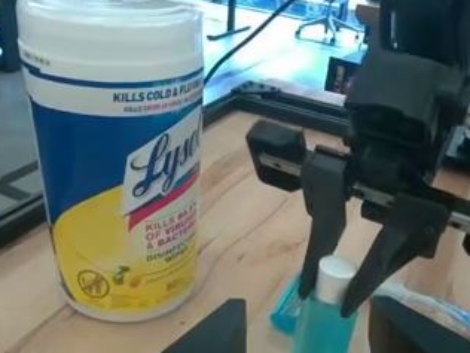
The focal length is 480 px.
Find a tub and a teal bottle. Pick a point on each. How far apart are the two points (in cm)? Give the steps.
Tub: at (113, 151), depth: about 27.8 cm
Teal bottle: at (322, 341), depth: about 29.8 cm
Difference across the image: about 16.8 cm
Depth difference = 29.8 - 27.8 = 2.0 cm
Total distance = sqrt(difference across the image^2 + depth difference^2) = sqrt(16.8^2 + 2.0^2) = 16.9 cm
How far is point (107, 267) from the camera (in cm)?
32.5
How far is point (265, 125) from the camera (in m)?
0.318
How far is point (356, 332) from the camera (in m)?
0.374
